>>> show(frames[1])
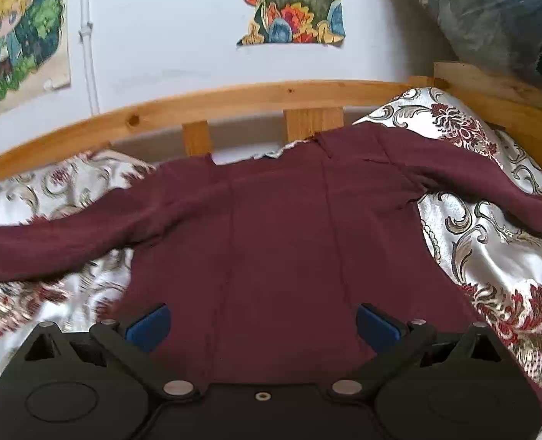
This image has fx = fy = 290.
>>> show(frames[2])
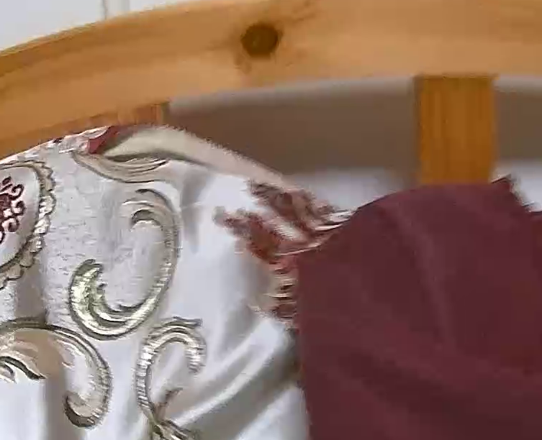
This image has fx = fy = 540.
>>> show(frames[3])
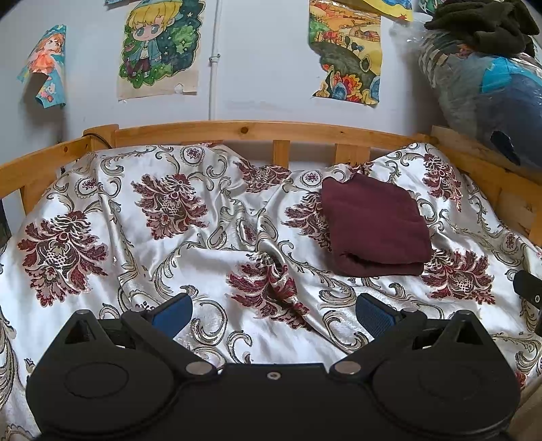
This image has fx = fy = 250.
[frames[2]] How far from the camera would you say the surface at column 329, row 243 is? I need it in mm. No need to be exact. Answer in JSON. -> {"estimate_mm": 257}
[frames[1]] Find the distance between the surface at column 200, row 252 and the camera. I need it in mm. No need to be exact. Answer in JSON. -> {"estimate_mm": 320}
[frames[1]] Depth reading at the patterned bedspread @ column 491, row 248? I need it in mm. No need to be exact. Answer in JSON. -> {"estimate_mm": 252}
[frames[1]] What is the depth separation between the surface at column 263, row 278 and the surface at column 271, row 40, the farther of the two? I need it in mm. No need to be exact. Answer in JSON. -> {"estimate_mm": 223}
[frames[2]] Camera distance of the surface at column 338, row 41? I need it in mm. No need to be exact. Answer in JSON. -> {"estimate_mm": 284}
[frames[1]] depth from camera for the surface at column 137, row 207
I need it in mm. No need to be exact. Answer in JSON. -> {"estimate_mm": 379}
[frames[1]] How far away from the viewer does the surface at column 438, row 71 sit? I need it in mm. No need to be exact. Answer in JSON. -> {"estimate_mm": 543}
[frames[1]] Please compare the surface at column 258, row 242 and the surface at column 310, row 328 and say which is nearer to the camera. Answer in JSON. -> {"estimate": "surface at column 310, row 328"}
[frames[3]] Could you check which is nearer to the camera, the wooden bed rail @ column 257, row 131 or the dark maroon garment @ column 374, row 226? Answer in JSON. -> {"estimate": "dark maroon garment"}
